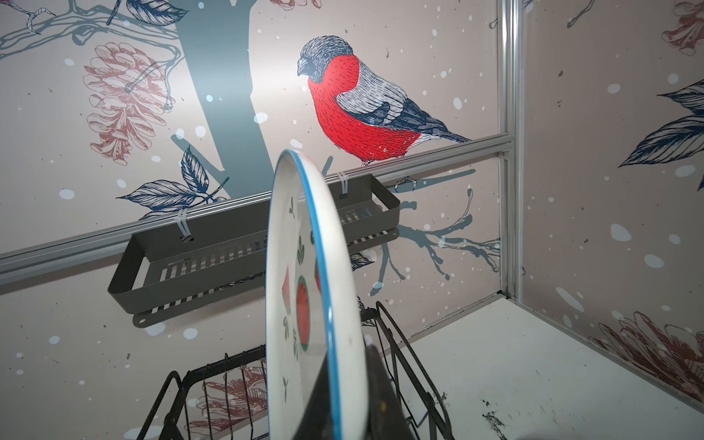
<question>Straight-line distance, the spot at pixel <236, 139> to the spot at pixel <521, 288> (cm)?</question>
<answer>From the spot at pixel <236, 139> to the spot at pixel <521, 288> it is 83.0 cm.</answer>
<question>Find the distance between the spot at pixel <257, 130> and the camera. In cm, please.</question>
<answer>The distance from the camera to the spot at pixel <257, 130> is 46.2 cm.</answer>
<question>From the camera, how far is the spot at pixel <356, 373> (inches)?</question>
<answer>From the viewpoint of this photo, the spot at pixel <356, 373> is 2.6 in away.</answer>
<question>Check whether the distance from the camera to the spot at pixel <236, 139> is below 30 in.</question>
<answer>yes</answer>
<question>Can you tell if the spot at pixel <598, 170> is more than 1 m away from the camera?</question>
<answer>no</answer>
